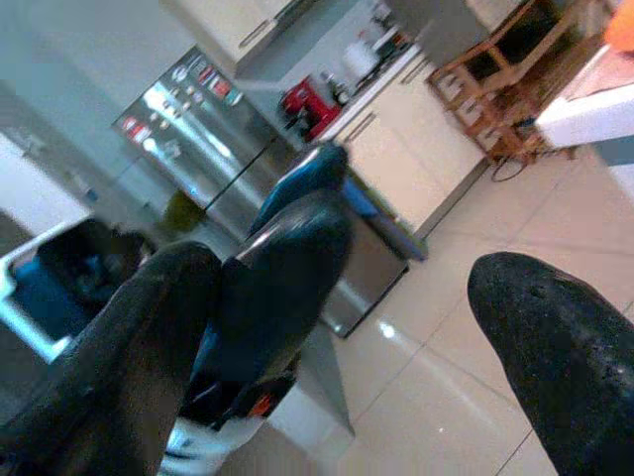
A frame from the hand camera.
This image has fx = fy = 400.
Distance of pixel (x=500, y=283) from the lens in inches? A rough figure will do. ~3in
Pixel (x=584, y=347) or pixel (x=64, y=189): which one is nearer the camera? Pixel (x=584, y=347)
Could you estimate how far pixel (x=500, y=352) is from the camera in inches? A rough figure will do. ~3in
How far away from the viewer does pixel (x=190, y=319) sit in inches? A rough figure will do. ~3in
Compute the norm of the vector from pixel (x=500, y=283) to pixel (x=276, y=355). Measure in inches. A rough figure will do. ~2in
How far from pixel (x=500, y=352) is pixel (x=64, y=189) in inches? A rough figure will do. ~45in
